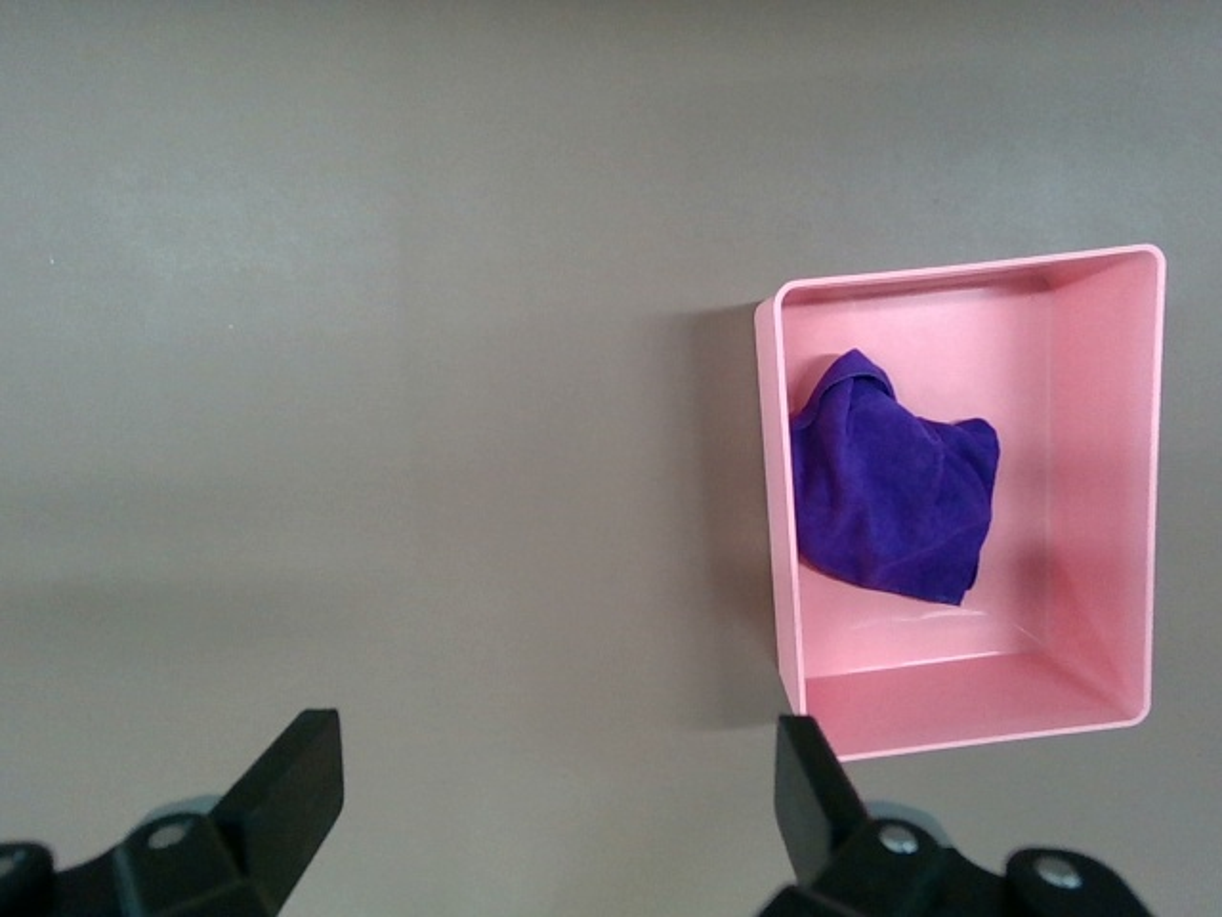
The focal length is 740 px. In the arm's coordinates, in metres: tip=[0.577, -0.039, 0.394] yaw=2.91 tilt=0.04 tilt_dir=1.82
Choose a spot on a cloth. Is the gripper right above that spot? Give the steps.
Cloth: at (888, 503)
Going straight down, the gripper lands at: (585, 458)
Offset right in the picture: about 0.221 m
Offset up in the picture: about -0.032 m
Picture right, in the arm's axes = (cos(yaw), sin(yaw)) = (cos(2.91), sin(2.91)) = (-0.973, 0.230)
Picture up, in the arm's axes = (-sin(yaw), cos(yaw)) = (-0.230, -0.973)
Move = offset right * picture right + offset up * picture up = 0.221 * (-0.973, 0.230) + (-0.032) * (-0.230, -0.973) = (-0.208, 0.082) m
Goal = tip + move = (0.577, -0.039) + (-0.208, 0.082) = (0.369, 0.043) m
Length of the move = sqrt((-0.208)^2 + 0.082^2) = 0.224 m
Lined up (within 0.02 m)? 0.224 >= 0.02, so no
